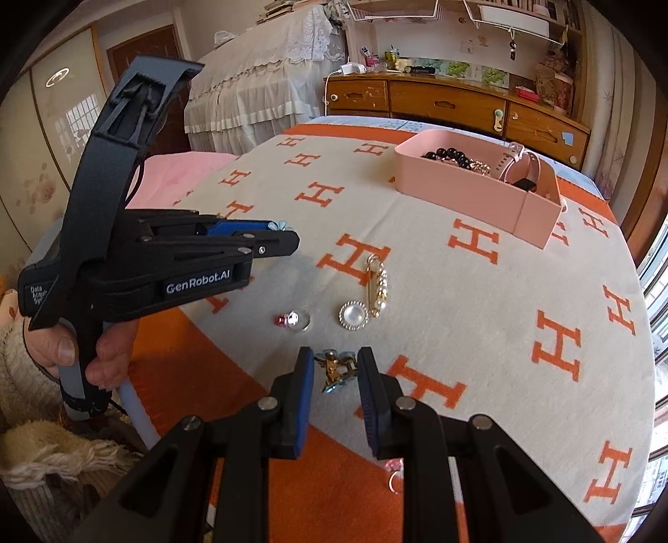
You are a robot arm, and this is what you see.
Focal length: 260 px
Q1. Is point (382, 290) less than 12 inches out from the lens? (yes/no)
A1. yes

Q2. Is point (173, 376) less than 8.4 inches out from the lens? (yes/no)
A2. yes

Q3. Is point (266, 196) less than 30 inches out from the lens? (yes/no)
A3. yes

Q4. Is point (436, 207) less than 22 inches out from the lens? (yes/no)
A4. yes

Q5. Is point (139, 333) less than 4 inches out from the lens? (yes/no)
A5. no

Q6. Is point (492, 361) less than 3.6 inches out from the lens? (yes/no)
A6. no

